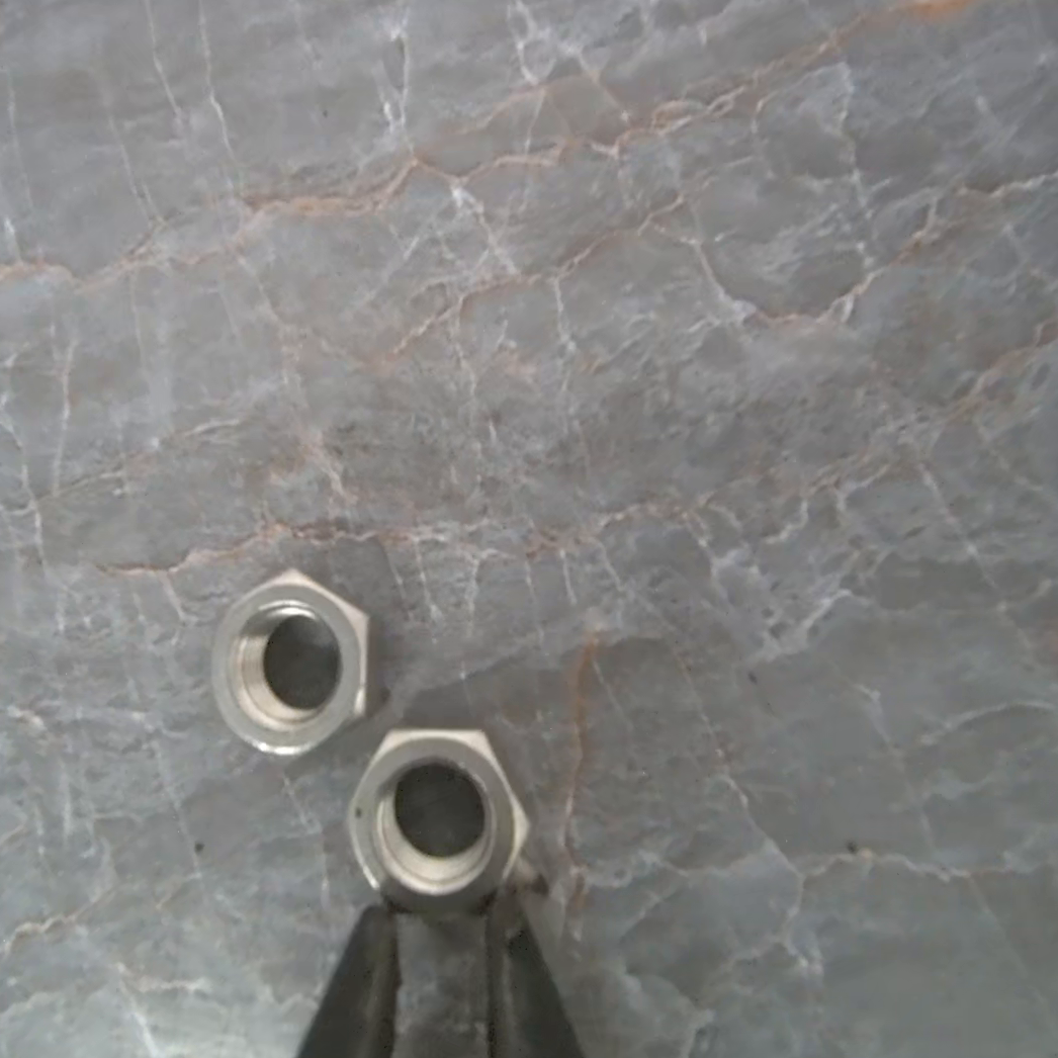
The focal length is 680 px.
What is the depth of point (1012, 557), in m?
0.101
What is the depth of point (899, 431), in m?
0.105
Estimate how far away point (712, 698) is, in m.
0.105
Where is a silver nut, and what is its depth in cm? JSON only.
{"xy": [293, 636], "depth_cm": 11.3}
